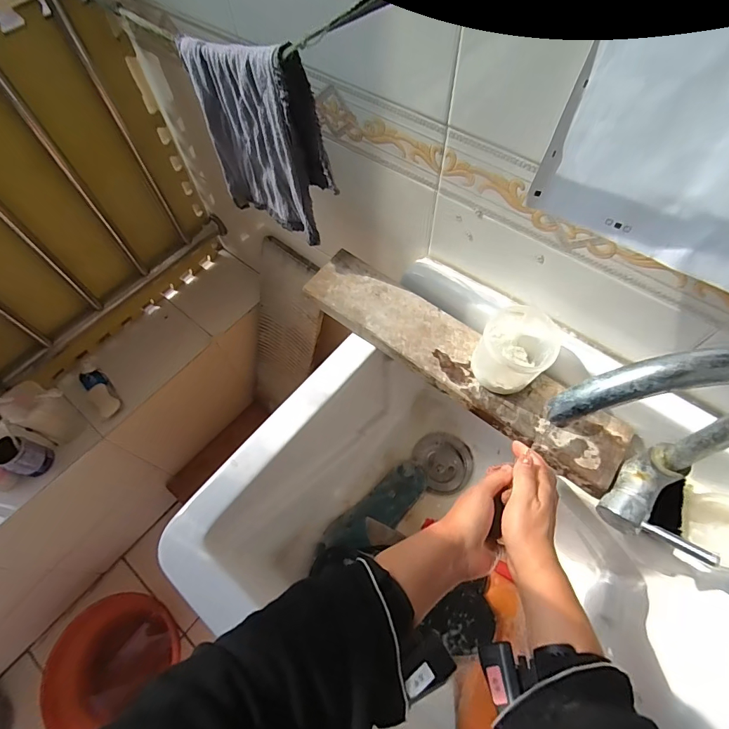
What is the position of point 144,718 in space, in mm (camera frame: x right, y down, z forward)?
(-123, 198, 226)

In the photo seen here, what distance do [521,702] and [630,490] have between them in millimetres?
264

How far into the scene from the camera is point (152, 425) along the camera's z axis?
3.386 feet

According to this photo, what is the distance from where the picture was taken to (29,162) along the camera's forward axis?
69.7 centimetres

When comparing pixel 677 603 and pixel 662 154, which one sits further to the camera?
pixel 677 603

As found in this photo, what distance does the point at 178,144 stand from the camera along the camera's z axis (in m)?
0.864

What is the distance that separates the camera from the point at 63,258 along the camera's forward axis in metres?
0.828

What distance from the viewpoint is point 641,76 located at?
27.9cm

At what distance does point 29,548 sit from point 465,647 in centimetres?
95.5

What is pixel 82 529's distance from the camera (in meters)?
1.013

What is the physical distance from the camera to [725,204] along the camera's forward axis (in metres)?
0.292

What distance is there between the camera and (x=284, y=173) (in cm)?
52.7

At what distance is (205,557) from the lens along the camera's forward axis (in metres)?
0.466

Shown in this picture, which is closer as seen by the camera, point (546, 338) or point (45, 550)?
point (546, 338)

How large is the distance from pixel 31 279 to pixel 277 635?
2.892 ft

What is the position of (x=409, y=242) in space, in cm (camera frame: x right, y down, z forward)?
(7.0, -18.7, 62.6)

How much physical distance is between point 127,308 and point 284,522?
2.363ft

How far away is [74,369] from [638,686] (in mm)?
1183

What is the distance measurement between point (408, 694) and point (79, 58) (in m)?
0.937

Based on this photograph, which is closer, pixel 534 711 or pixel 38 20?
pixel 534 711

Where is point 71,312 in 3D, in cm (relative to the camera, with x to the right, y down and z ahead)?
(-64.3, -11.5, 89.1)

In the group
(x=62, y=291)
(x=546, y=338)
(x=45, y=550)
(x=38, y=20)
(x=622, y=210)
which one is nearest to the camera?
(x=622, y=210)

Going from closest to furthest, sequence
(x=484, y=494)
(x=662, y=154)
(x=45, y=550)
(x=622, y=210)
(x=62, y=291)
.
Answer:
(x=662, y=154), (x=622, y=210), (x=484, y=494), (x=62, y=291), (x=45, y=550)
